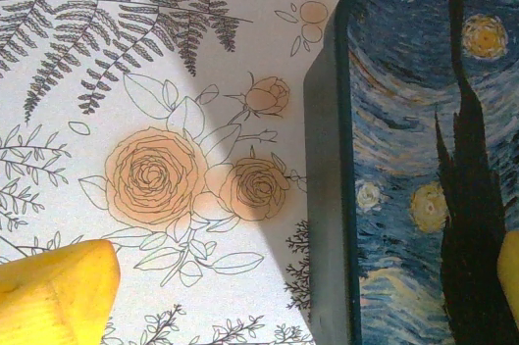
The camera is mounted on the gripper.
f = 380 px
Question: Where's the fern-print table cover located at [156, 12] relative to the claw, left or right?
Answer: Left

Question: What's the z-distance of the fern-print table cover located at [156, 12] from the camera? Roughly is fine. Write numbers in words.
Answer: One hundred sixty-six millimetres

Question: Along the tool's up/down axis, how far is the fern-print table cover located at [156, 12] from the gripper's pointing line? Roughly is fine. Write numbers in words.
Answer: Up forty millimetres

